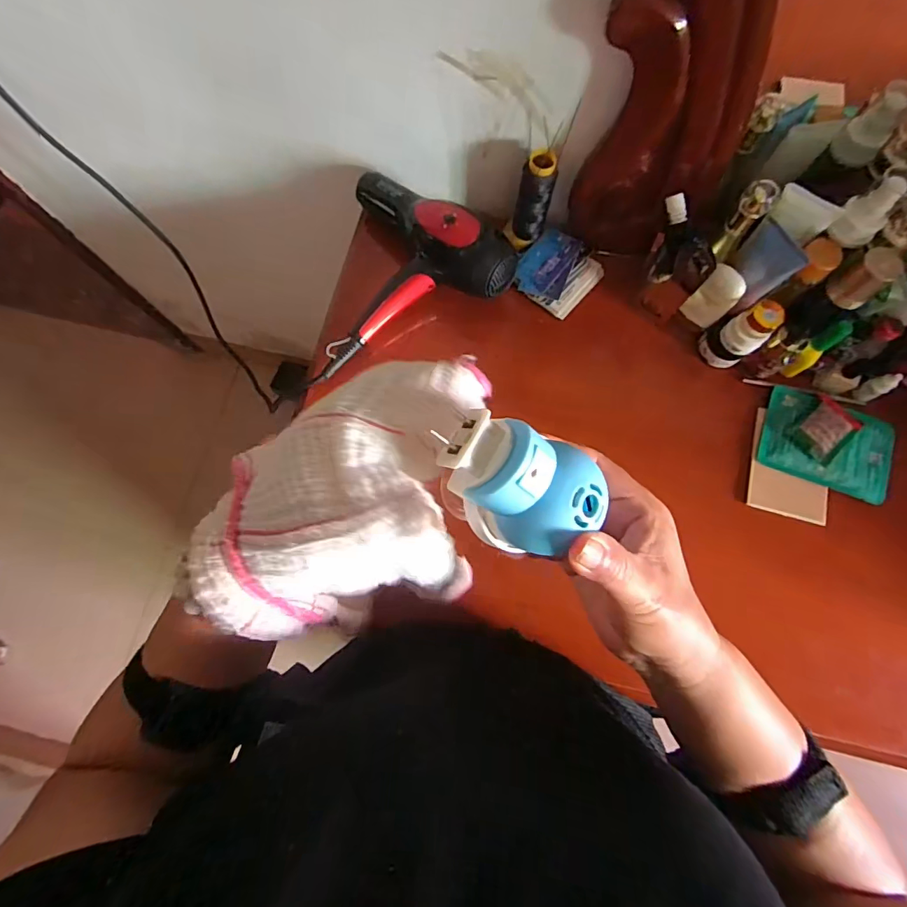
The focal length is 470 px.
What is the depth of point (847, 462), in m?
0.536
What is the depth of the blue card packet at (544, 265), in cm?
59.2
